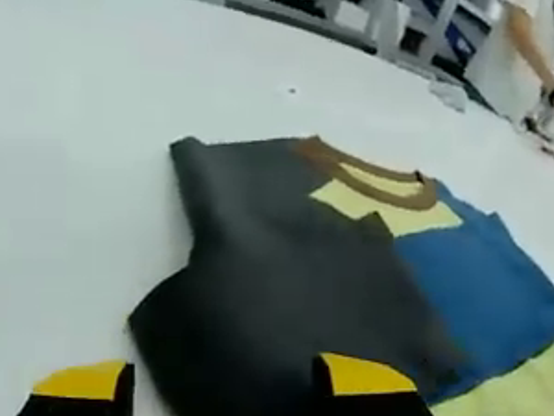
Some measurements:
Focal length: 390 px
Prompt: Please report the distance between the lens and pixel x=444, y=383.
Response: 16.3 cm

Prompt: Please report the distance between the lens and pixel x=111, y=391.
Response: 8.3 cm

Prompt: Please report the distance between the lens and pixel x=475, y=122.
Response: 86.3 cm

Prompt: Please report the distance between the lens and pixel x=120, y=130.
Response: 24.4 cm

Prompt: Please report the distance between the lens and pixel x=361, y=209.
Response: 26.9 cm

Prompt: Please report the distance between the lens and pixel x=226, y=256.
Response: 15.6 cm

